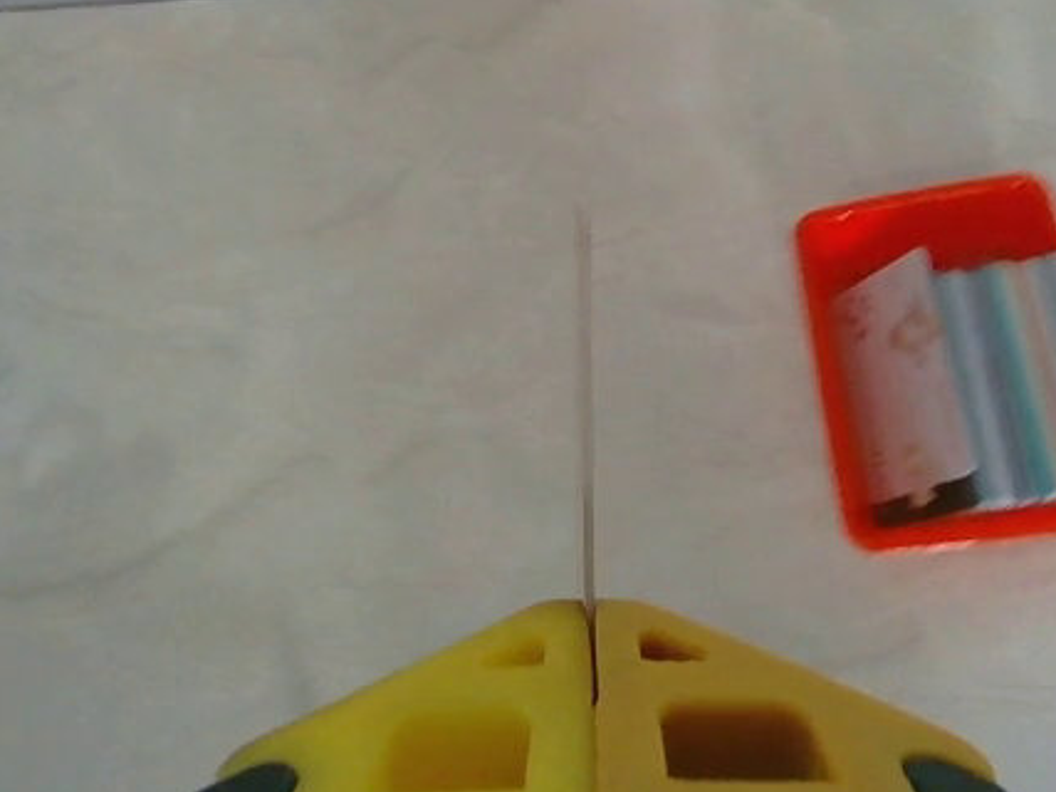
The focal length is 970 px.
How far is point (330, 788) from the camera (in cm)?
6.1
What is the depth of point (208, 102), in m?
0.56
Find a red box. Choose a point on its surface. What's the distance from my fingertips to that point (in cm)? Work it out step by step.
Where the fingertips would meet: pixel (595, 659), depth ~ 9.3 cm
Red box: pixel (983, 221), depth ~ 36.8 cm
Forward = object depth - fingertip depth = 36.8 - 9.3 = 27.5 cm
Right of the fingertips ~ 15.2 cm
Down from the fingertips ~ -6.2 cm
Total distance = sqrt(forward**2 + right**2 + down**2) = sqrt(27.5**2 + 15.2**2 + (-6.2)**2) = 32.0 cm
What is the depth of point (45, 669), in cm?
45.0
